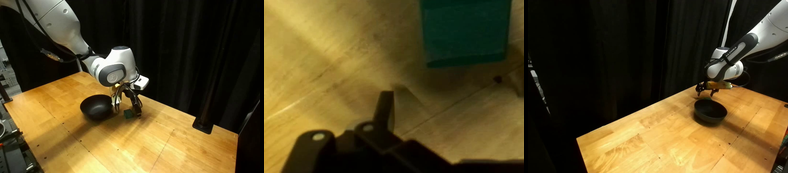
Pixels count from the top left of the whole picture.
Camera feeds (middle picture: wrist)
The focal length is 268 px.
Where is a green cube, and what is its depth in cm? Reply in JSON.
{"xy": [466, 26], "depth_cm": 12.0}
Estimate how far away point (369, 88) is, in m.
0.17
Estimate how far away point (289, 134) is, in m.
0.19
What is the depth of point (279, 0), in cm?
14.4
